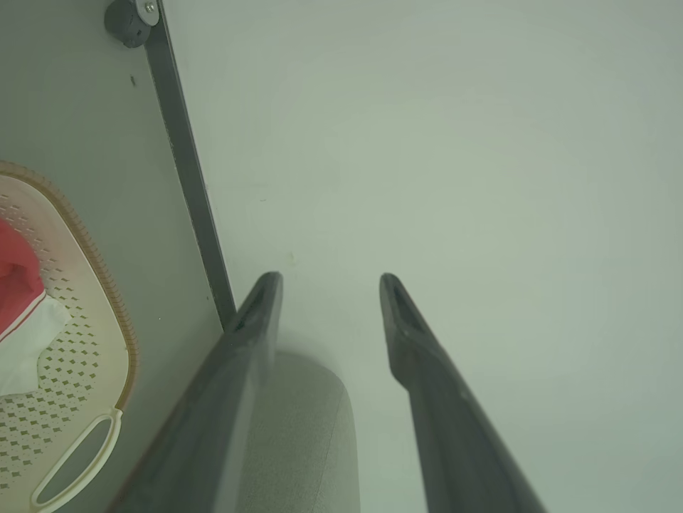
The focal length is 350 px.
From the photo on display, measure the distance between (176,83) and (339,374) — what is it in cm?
69.3

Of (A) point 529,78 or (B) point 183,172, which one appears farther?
(B) point 183,172

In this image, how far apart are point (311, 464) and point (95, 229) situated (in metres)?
0.53

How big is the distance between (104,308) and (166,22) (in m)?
0.48

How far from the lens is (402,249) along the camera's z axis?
0.66 meters

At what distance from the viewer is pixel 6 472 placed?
304mm

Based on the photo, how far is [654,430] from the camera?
735 millimetres

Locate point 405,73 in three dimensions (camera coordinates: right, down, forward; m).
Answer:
(0.097, -0.278, 0.538)

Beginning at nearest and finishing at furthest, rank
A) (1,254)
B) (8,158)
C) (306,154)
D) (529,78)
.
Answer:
(1,254) < (8,158) < (529,78) < (306,154)

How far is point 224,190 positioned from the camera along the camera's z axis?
671mm

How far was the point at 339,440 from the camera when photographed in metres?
0.69

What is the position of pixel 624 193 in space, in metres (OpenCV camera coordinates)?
(0.449, -0.100, 0.558)

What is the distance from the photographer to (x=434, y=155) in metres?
0.58

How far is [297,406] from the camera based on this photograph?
693 mm

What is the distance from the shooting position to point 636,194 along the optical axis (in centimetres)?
55.5

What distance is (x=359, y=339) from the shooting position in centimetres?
76.9

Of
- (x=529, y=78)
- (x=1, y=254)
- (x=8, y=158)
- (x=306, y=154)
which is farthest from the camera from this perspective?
(x=306, y=154)

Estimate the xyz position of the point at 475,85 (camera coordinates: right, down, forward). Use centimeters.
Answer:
(20.0, -25.6, 53.0)

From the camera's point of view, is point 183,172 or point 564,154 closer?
point 564,154

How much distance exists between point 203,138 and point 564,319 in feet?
2.50

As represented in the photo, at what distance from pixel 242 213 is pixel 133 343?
352 mm

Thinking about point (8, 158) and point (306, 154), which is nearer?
point (8, 158)

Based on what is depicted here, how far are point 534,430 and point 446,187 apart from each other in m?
0.62
